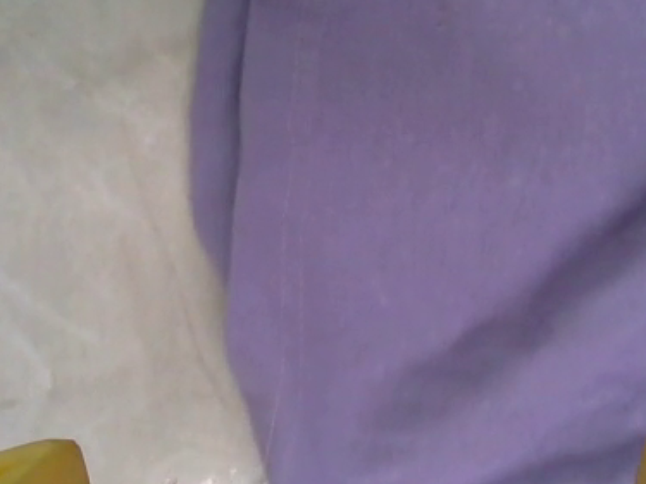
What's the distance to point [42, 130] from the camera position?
About 0.184 meters.
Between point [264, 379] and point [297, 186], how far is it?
About 0.056 meters.
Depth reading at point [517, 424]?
About 0.205 meters.
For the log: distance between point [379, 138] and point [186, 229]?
About 0.060 meters.
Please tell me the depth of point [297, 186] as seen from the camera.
About 0.192 meters.
